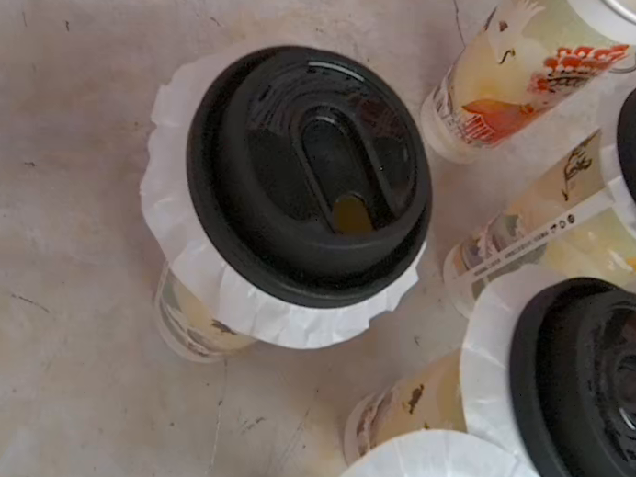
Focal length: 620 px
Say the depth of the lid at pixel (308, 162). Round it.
20 centimetres
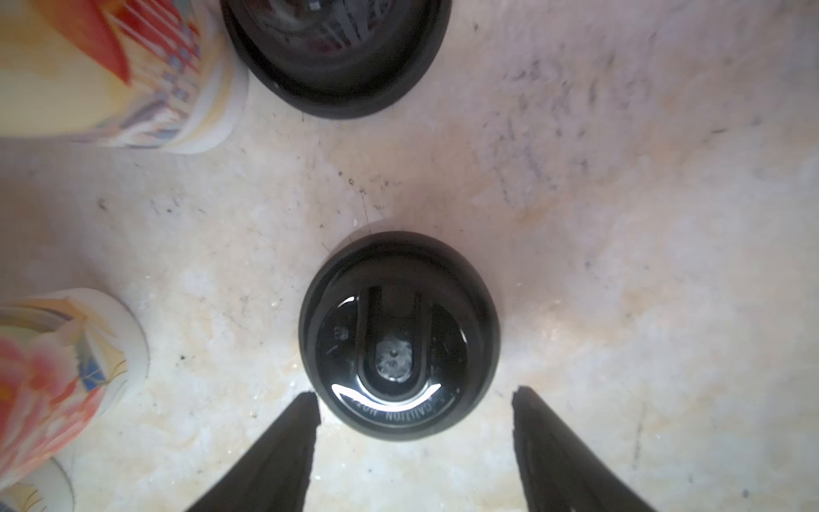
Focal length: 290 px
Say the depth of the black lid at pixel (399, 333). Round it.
11 centimetres
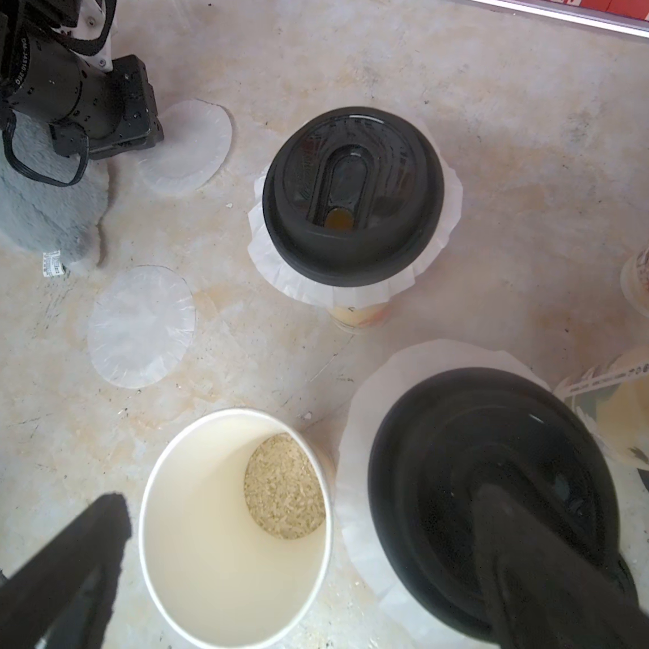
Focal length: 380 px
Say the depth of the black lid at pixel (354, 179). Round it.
18 centimetres
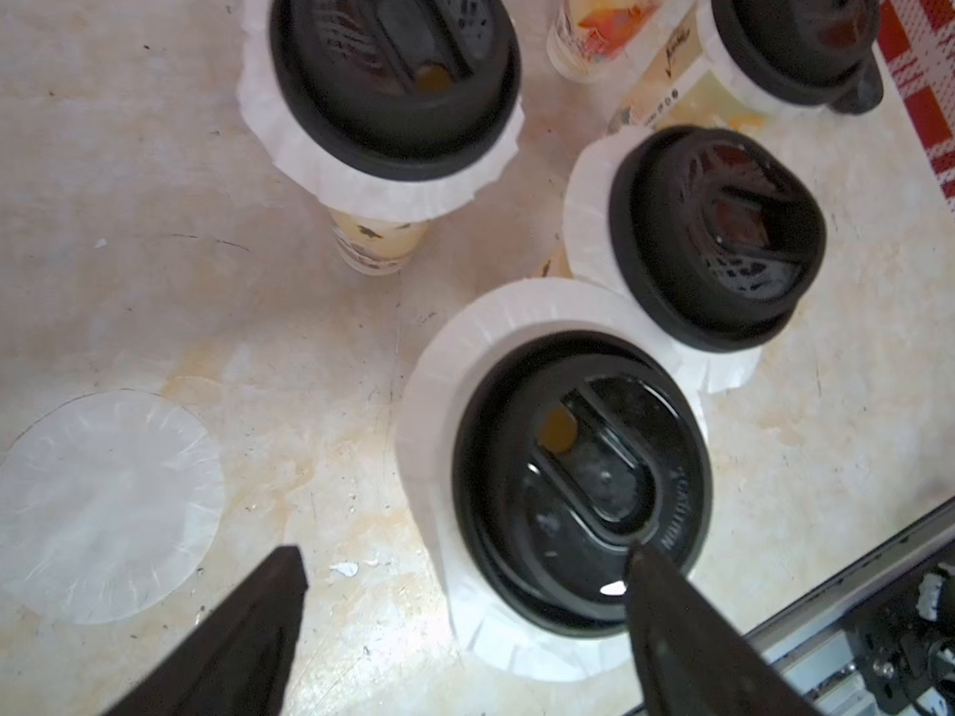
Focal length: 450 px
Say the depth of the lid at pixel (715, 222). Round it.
16 centimetres
